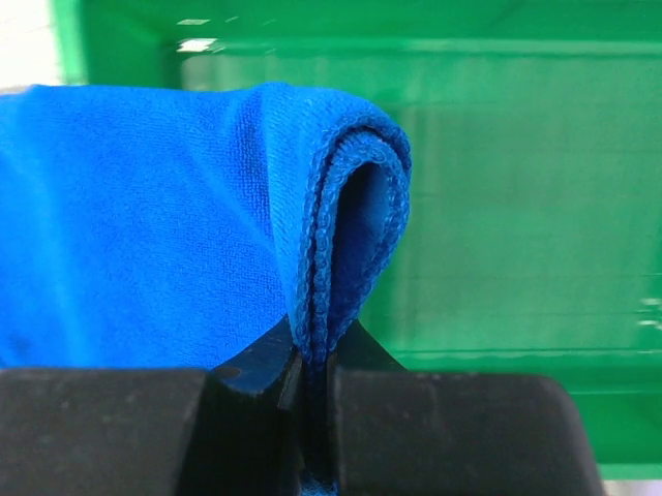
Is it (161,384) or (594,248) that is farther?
(594,248)

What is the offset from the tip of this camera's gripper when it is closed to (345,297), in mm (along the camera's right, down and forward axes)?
(7, -6, -50)

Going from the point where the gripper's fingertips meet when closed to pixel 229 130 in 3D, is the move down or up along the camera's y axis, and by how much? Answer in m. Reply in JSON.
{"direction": "up", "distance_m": 0.059}

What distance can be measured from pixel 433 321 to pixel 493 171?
0.100 metres

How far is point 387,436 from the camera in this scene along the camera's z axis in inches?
1.20

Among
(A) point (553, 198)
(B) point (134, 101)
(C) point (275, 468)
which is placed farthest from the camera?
(A) point (553, 198)

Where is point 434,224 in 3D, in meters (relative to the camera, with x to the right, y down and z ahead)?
(0.057, -0.013, 0.243)

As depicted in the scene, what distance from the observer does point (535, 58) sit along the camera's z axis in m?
0.219

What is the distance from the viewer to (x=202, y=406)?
34 mm

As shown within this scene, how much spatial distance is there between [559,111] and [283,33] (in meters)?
0.157

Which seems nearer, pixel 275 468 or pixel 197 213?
pixel 275 468

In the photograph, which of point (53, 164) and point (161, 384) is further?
point (53, 164)

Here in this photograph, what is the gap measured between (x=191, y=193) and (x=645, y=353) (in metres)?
0.298

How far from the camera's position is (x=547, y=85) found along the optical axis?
0.224 meters

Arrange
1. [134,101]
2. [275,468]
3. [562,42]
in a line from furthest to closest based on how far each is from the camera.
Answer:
[562,42] → [134,101] → [275,468]

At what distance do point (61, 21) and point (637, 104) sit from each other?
28.5cm

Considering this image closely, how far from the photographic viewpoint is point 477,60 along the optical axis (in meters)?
0.219

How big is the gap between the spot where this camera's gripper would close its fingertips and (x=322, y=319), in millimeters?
58

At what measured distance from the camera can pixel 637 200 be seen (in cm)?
24.1

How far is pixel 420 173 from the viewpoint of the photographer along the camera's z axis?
0.235 m

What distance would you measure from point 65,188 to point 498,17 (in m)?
0.194

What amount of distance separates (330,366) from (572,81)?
22.5 cm

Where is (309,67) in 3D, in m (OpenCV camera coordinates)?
(-0.016, -0.096, 0.218)

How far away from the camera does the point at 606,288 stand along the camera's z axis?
25.6cm

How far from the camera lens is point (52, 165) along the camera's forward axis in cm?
15.1

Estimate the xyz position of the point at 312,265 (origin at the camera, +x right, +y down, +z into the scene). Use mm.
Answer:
(-6, 4, 88)

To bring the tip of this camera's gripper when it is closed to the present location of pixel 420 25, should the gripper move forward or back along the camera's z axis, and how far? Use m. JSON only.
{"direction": "forward", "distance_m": 0.043}
